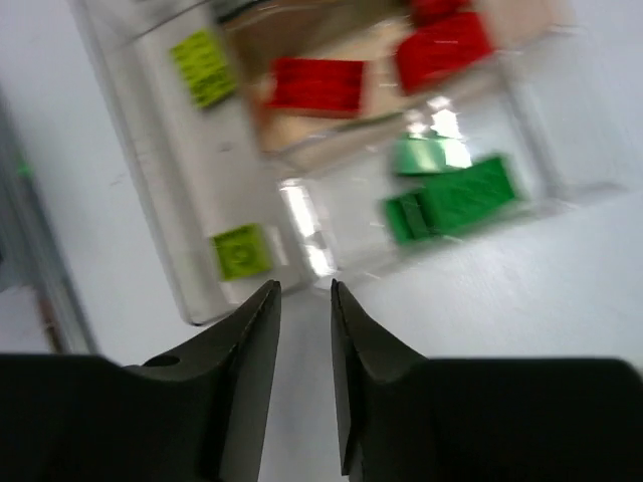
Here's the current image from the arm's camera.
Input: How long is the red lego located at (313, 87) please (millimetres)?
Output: 55mm
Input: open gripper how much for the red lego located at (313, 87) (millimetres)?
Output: 34mm
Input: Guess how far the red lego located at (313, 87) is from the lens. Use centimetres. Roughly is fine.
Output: 25cm
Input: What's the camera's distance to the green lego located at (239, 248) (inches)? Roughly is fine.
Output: 10in
